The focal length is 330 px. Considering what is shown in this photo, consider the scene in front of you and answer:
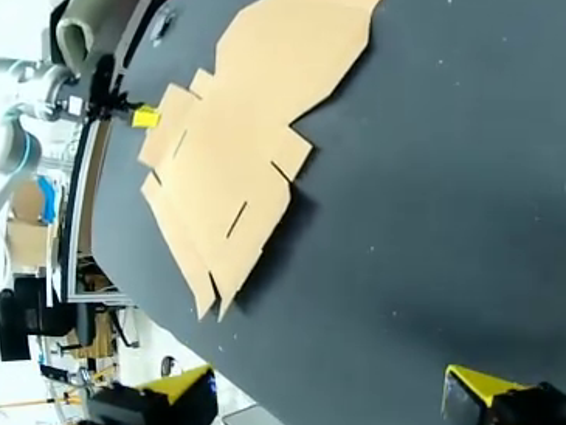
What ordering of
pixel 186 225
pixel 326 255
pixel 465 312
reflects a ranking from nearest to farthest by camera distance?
pixel 465 312 < pixel 326 255 < pixel 186 225

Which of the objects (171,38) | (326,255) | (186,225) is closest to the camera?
(326,255)

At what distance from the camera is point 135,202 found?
0.544m

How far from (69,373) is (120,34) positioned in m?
2.033

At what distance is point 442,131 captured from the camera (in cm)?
20.9

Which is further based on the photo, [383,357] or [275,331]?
[275,331]

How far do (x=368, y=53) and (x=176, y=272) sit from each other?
348 millimetres

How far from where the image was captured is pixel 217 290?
352mm

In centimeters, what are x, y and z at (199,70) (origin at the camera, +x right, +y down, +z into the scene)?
(-13.4, -22.0, 45.9)

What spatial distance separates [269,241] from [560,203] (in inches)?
9.65

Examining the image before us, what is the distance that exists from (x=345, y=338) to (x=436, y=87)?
0.687ft

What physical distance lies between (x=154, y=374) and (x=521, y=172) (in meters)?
2.499

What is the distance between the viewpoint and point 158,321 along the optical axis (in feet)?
1.461

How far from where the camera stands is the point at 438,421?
0.177 metres

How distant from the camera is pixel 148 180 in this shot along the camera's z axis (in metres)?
0.514

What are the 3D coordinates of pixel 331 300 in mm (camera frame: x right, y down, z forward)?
(38, 70, 253)

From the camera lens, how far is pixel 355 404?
223mm

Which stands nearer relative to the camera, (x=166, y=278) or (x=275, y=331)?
(x=275, y=331)

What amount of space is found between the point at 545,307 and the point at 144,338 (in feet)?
8.216

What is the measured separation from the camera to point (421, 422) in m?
0.185

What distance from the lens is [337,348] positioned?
24.2 centimetres

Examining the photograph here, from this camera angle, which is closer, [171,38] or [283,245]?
[283,245]

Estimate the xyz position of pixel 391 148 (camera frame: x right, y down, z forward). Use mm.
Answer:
(81, -50, 235)
